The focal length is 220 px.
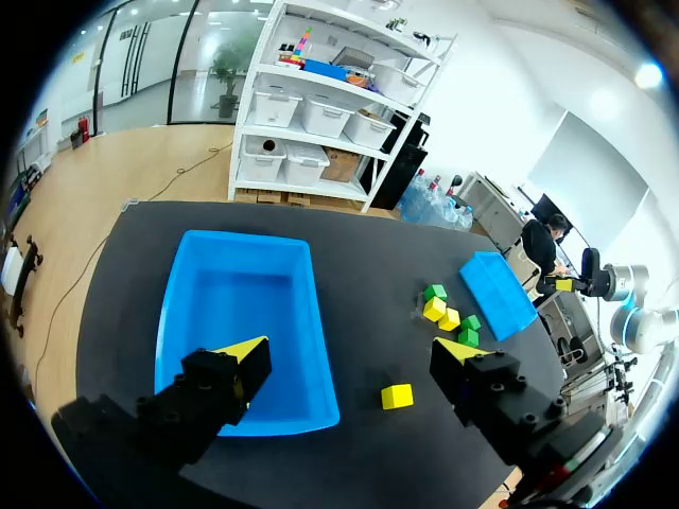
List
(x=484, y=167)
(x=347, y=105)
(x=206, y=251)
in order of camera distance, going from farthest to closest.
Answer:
(x=484, y=167) > (x=347, y=105) > (x=206, y=251)

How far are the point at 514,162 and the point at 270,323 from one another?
4001 millimetres

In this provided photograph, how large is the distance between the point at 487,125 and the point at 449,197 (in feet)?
4.744

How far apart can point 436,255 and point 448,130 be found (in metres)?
2.352

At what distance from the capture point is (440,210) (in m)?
1.746

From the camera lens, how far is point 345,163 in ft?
5.393

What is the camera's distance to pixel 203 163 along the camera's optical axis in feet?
5.011

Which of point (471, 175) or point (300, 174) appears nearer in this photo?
point (300, 174)

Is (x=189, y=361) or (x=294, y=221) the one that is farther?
(x=294, y=221)

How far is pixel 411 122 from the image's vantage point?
1341mm

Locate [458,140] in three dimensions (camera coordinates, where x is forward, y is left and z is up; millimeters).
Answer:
(2242, -1348, 1470)

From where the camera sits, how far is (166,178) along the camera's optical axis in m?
1.241

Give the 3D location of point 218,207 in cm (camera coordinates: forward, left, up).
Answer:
(35.7, 24.5, 9.7)

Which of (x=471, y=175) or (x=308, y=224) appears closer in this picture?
(x=308, y=224)

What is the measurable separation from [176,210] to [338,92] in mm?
1690

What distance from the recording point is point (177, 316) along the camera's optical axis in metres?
0.188

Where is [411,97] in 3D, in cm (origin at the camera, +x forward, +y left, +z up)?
(120.1, -42.2, 111.9)

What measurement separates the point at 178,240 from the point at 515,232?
11.241 ft

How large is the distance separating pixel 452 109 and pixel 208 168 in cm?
255.8

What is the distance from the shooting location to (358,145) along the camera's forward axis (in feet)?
4.628

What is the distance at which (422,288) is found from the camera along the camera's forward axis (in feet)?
1.438

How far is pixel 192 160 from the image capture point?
1.499 metres

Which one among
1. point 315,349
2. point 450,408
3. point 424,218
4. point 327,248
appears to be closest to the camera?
point 315,349
